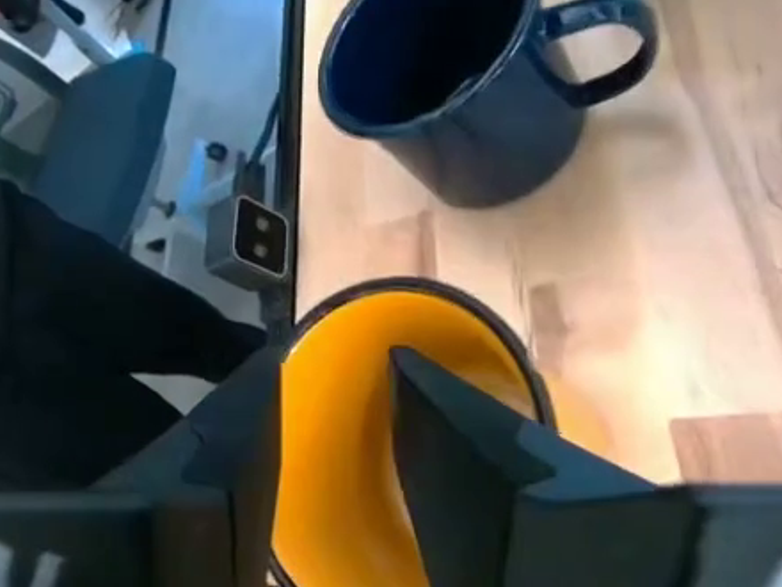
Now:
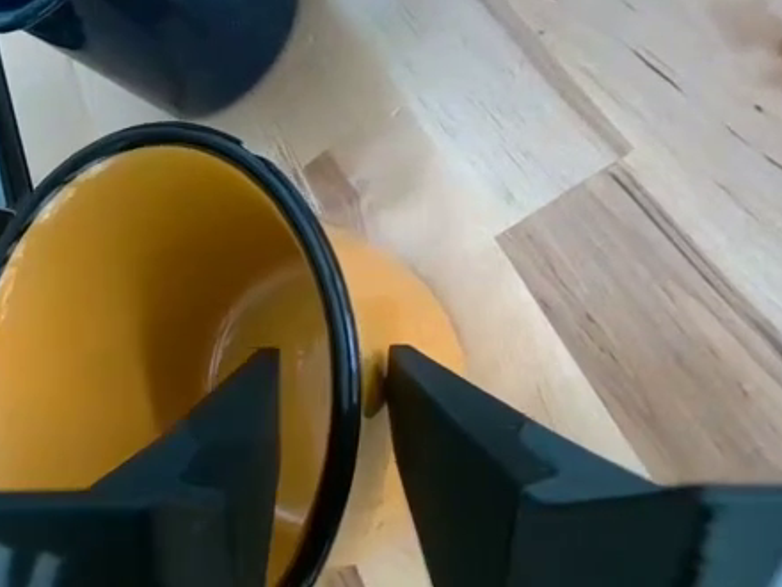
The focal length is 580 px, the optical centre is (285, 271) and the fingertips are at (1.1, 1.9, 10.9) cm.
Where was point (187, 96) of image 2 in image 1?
[446, 187]
